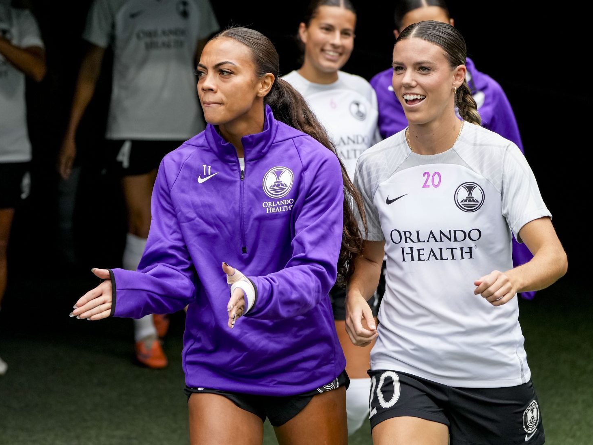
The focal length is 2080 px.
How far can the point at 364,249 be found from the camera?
598cm

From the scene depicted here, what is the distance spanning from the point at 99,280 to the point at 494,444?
8.60m

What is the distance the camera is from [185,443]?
29.0 feet

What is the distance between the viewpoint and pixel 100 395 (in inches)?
402

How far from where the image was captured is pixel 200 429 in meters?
5.41

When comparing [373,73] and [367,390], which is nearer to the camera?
[367,390]

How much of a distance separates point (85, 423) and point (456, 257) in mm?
4138

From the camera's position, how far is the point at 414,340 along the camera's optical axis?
5.59m

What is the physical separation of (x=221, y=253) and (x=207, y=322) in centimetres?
19

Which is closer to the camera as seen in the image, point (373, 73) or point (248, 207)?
point (248, 207)

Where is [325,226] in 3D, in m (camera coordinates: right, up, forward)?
(0.07, -0.01, 5.34)

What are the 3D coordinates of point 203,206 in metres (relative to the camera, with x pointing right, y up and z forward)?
(-0.24, 0.04, 5.47)

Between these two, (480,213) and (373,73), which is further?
(373,73)

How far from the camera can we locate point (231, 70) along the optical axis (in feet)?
18.0

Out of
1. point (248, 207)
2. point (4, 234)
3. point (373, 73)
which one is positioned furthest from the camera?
point (373, 73)

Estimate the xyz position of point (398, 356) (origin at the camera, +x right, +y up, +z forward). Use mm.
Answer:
(278, -365, 5666)

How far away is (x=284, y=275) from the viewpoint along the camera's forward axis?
5.00 metres

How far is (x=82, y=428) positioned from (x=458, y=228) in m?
4.05

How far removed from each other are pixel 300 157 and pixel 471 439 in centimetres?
90

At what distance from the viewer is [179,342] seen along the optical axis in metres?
12.1

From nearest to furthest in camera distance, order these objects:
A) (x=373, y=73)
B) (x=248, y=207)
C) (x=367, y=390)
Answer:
1. (x=248, y=207)
2. (x=367, y=390)
3. (x=373, y=73)

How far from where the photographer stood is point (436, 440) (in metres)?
5.48

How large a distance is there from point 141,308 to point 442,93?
1.06m
